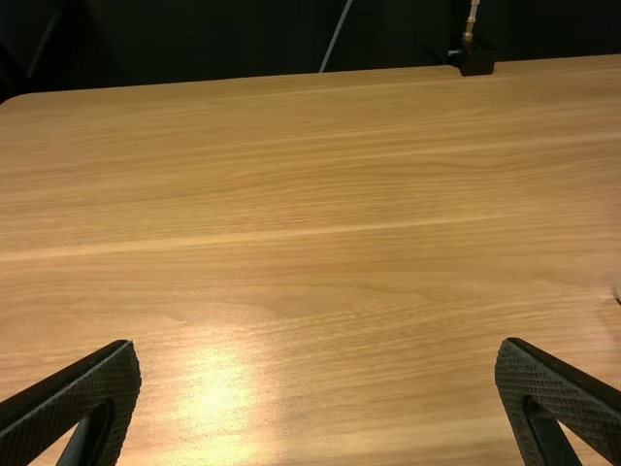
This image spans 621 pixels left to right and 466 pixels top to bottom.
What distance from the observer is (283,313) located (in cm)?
25.5

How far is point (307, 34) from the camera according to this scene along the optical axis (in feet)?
1.894

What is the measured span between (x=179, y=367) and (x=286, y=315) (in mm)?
73

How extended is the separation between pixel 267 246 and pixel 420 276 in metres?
0.119

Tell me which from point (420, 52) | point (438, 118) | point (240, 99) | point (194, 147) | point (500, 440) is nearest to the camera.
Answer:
point (500, 440)

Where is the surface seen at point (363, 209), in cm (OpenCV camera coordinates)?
(4.3, -1.9, 33.3)

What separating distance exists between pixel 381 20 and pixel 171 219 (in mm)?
462

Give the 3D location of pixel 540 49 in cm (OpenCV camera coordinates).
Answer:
(37.7, -30.1, 62.5)

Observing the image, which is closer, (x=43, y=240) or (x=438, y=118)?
(x=43, y=240)

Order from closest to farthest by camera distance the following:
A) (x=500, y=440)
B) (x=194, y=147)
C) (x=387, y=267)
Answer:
1. (x=500, y=440)
2. (x=387, y=267)
3. (x=194, y=147)

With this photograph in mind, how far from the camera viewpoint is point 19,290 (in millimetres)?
278

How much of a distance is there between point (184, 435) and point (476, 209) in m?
0.276

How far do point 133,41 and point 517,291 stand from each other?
600mm

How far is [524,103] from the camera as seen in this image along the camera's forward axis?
47.4 centimetres

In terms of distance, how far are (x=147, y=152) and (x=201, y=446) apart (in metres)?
0.324

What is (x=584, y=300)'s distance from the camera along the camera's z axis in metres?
0.253

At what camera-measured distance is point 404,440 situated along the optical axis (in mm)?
193

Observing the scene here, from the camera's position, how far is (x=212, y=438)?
0.649ft

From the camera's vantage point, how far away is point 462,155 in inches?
15.35

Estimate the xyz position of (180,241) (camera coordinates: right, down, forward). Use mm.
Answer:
(-109, 8, 311)

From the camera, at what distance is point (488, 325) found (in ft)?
0.791

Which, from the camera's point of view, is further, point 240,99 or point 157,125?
point 240,99

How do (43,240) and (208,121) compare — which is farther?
(208,121)
